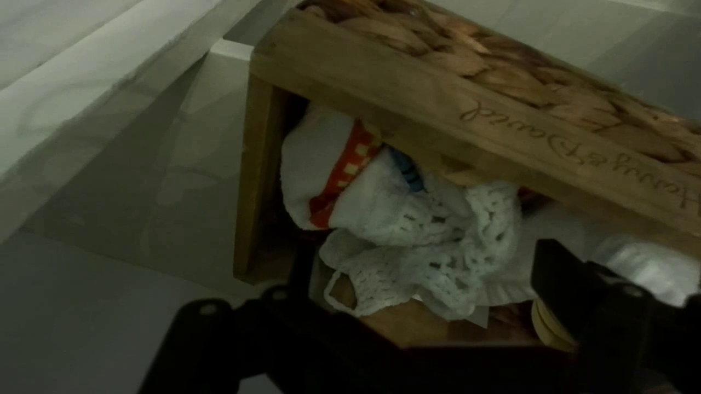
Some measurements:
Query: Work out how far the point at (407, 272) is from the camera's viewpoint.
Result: 23.2 centimetres.
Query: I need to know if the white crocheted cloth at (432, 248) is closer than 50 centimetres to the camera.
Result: yes
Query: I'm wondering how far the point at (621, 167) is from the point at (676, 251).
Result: Approximately 4.4 centimetres.
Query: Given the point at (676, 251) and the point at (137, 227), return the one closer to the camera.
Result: The closer one is the point at (676, 251).
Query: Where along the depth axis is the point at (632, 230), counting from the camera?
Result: Looks like 17.1 centimetres.
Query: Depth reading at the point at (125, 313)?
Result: Its depth is about 56.9 centimetres.
